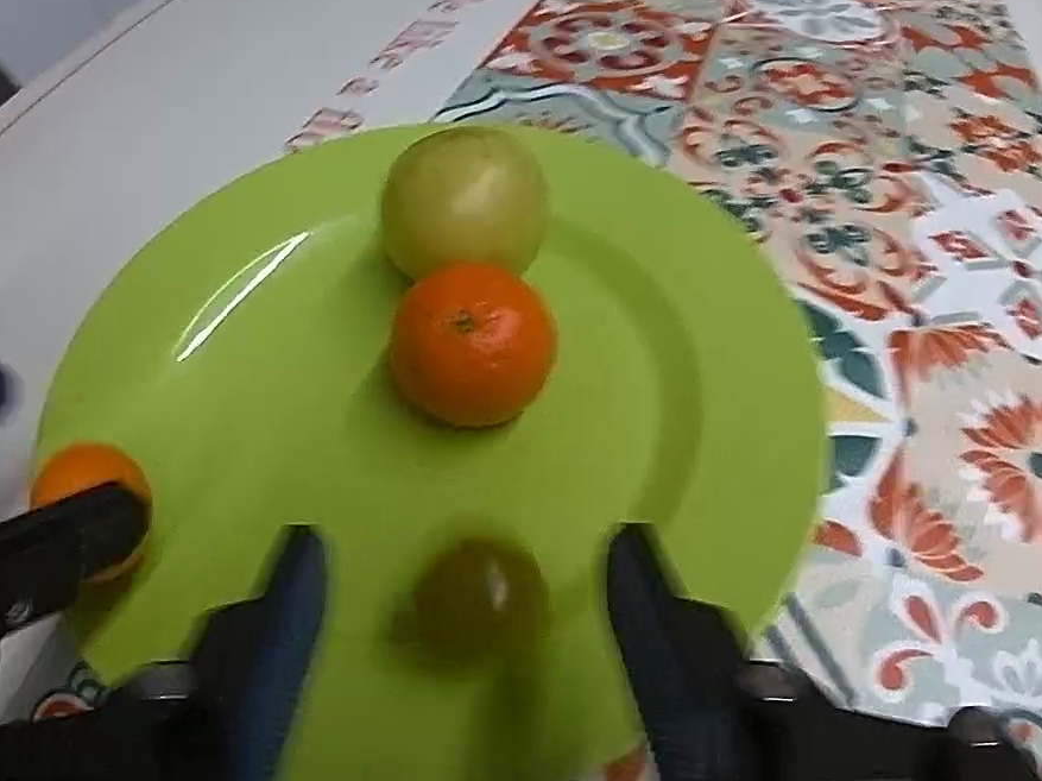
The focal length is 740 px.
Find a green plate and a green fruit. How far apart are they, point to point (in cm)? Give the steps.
Green plate: at (227, 360), depth ≈ 22.0 cm
Green fruit: at (465, 194), depth ≈ 19.8 cm
Gap across the image ≈ 8.7 cm
Depth gap = 22.0 - 19.8 = 2.2 cm
Total distance = sqrt(gap across the image^2 + depth gap^2) = sqrt(8.7^2 + 2.2^2) = 9.0 cm
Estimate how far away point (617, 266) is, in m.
0.222
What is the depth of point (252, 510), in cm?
18.7
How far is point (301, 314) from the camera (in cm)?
23.0
